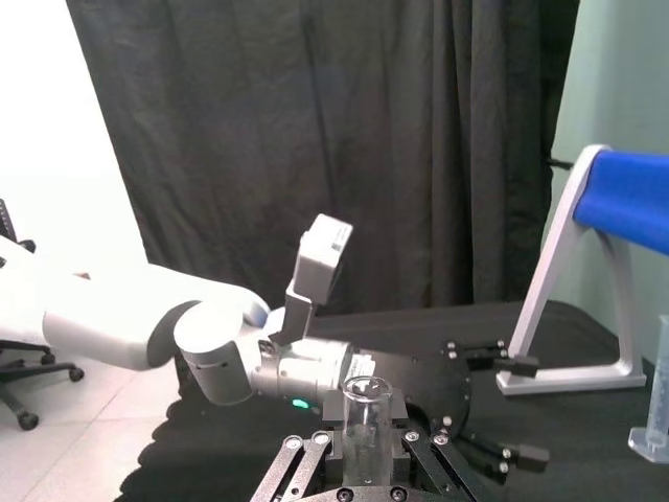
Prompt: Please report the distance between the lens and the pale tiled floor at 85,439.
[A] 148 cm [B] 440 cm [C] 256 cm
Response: [A]

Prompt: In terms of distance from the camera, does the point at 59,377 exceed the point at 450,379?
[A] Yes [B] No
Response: [A]

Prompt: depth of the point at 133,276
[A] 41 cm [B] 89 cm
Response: [A]

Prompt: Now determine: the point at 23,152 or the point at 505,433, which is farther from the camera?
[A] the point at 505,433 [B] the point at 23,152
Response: [B]

